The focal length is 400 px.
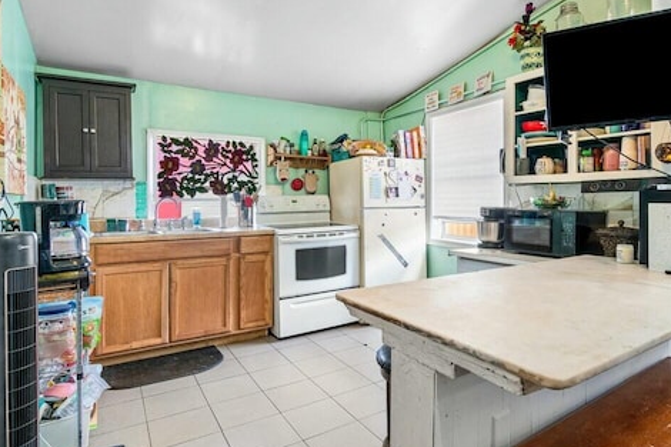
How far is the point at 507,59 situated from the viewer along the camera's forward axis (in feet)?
10.4

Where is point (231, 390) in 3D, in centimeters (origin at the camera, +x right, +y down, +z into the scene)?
(-64, 107, 274)

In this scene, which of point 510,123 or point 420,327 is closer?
point 420,327

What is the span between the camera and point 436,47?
136 inches

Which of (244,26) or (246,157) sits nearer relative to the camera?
(244,26)

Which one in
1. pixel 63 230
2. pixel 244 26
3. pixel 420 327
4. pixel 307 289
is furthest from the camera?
pixel 307 289

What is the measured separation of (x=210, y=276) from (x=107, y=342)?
0.81 metres

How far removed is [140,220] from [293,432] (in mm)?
2328

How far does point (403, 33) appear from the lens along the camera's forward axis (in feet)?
10.6

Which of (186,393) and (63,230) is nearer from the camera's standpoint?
(63,230)

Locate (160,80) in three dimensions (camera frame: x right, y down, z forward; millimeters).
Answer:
(-1532, -1286, 3700)

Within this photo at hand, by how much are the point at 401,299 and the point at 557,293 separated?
522 mm

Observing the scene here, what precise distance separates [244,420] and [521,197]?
2.54 meters

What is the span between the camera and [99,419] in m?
2.48

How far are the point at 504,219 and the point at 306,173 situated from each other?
228cm

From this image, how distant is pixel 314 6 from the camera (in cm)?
286

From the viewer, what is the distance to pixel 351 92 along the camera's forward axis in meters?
4.17

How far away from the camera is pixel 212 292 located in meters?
3.49

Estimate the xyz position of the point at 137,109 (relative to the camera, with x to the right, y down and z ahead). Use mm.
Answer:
(-1701, -1013, 3670)

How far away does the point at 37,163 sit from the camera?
131 inches

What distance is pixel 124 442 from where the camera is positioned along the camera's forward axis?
2246 mm

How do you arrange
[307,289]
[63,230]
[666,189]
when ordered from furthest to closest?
[307,289]
[63,230]
[666,189]

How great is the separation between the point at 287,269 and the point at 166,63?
2.00 metres
